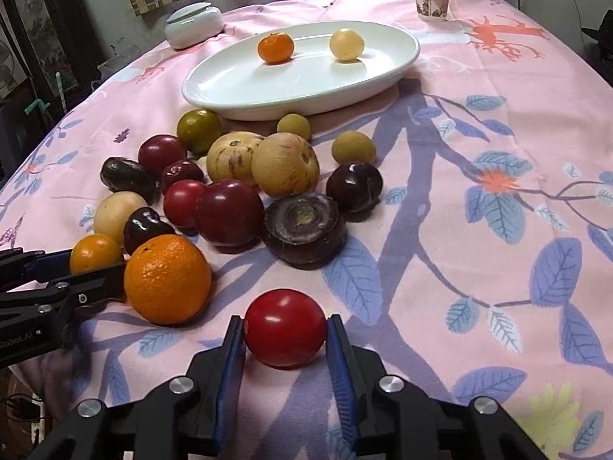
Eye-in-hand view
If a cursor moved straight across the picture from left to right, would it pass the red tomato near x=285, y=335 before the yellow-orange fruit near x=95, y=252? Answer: no
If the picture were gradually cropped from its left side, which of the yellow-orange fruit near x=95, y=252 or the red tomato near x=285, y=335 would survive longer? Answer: the red tomato
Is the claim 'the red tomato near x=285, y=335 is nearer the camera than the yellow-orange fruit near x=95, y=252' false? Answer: no
